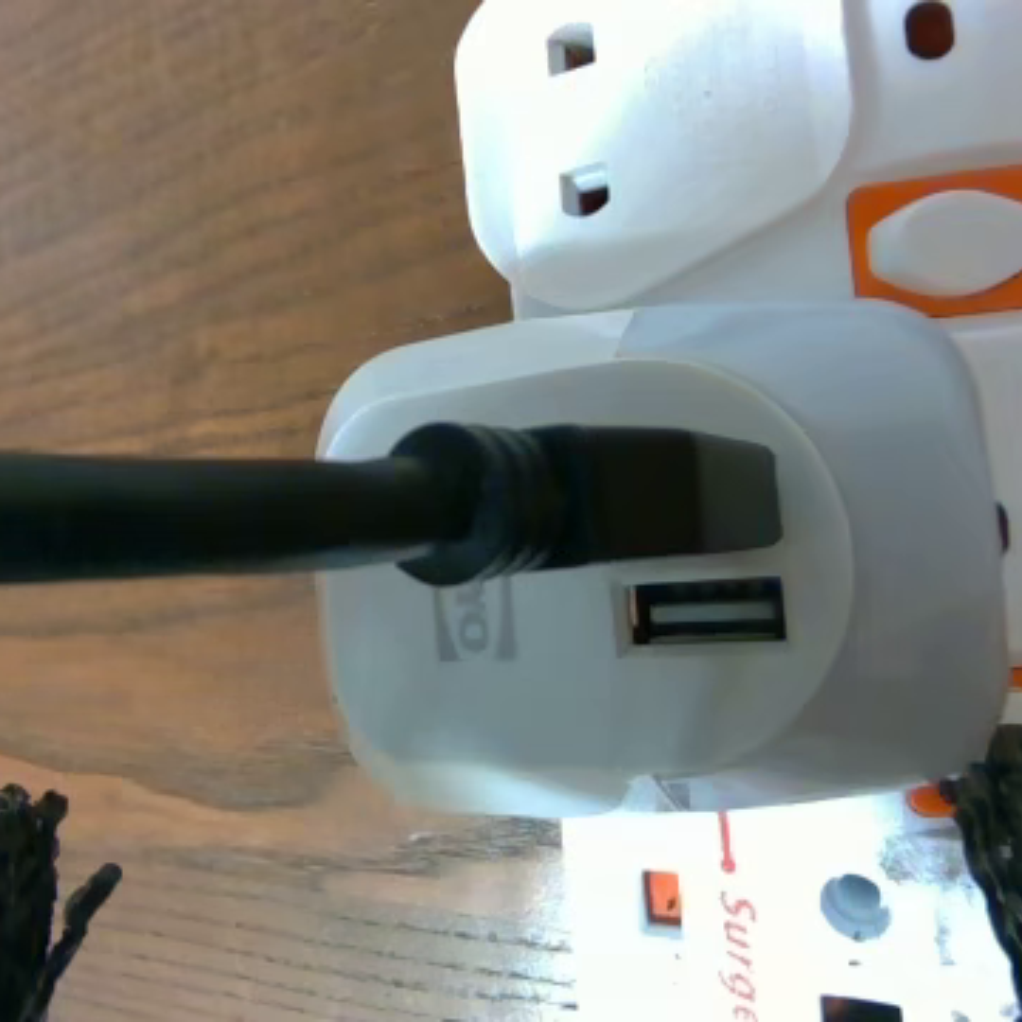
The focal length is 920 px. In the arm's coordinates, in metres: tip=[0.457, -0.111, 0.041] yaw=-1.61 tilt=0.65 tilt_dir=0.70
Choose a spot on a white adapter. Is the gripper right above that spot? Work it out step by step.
White adapter: at (520, 691)
Spot straight below the gripper: (475, 844)
Offset right in the image ≈ 0.007 m
Offset up in the image ≈ 0.017 m
Image right, in the arm's axes = (cos(yaw), sin(yaw)) = (cos(-1.61), sin(-1.61)) = (-0.039, -0.999)
Image up, in the arm's axes = (-sin(yaw), cos(yaw)) = (0.999, -0.039)
Move = offset right * image right + offset up * image up = 0.007 * (-0.039, -0.999) + 0.017 * (0.999, -0.039) = (0.017, -0.008) m
New position = tip + move = (0.457, -0.111) + (0.017, -0.008) = (0.474, -0.119) m
Distance to move = sqrt(0.017^2 + (-0.008)^2) = 0.019 m
Lined up (within 0.02 m)? 0.019 < 0.02, so yes
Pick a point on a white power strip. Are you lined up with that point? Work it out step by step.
White power strip: at (742, 151)
Spot straight below the gripper: (475, 844)
Offset right in the image ≈ 0.023 m
Offset up in the image ≈ 0.076 m
Image right, in the arm's axes = (cos(yaw), sin(yaw)) = (cos(-1.61), sin(-1.61)) = (-0.039, -0.999)
Image up, in the arm's axes = (-sin(yaw), cos(yaw)) = (0.999, -0.039)
Move = offset right * image right + offset up * image up = 0.023 * (-0.039, -0.999) + 0.076 * (0.999, -0.039) = (0.075, -0.026) m
New position = tip + move = (0.457, -0.111) + (0.075, -0.026) = (0.532, -0.137) m
Distance to move = sqrt(0.075^2 + (-0.026)^2) = 0.079 m
Lined up (within 0.02 m)? 0.079 >= 0.02, so no
